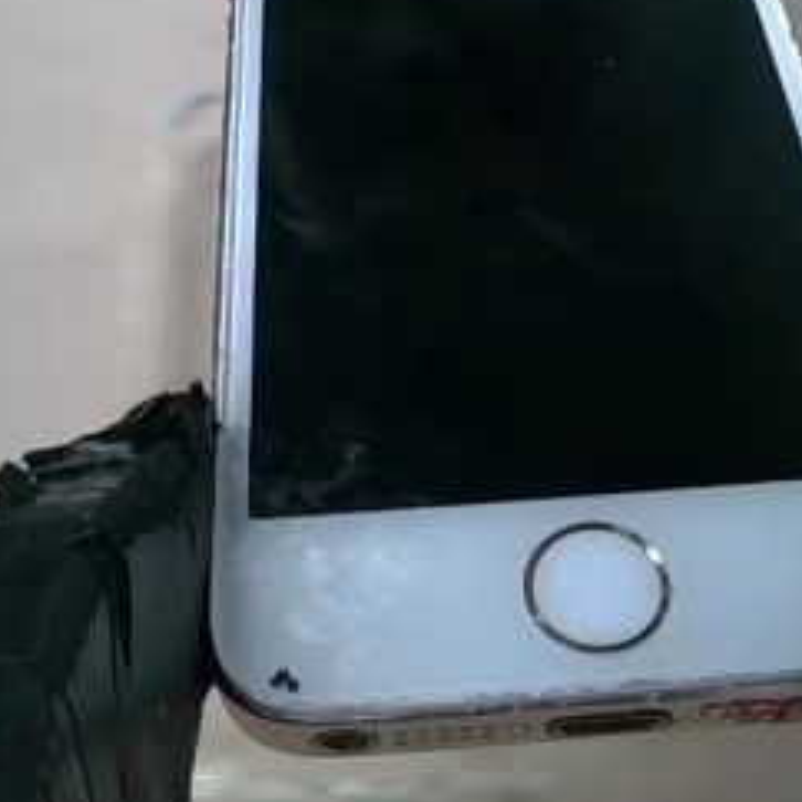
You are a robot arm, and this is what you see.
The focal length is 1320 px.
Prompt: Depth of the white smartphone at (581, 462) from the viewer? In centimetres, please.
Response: 10 centimetres

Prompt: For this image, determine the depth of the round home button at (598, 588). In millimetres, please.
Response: 93 millimetres

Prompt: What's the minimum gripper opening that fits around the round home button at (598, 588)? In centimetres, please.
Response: 1 centimetre

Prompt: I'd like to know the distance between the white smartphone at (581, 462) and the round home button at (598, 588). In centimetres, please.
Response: 1 centimetre

